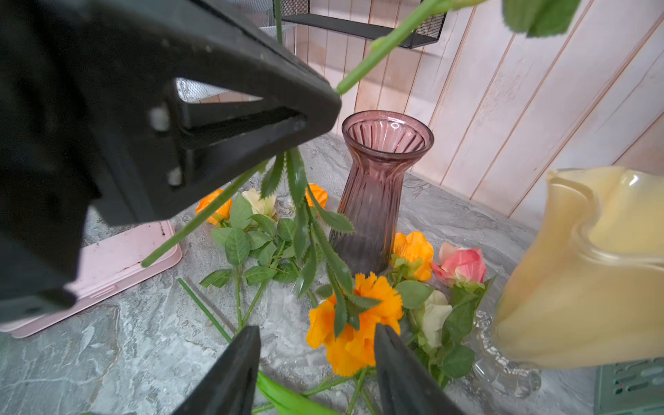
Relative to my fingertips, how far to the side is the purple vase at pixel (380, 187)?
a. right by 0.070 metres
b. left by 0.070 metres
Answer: a
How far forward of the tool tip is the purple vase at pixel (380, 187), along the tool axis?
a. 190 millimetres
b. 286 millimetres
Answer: a
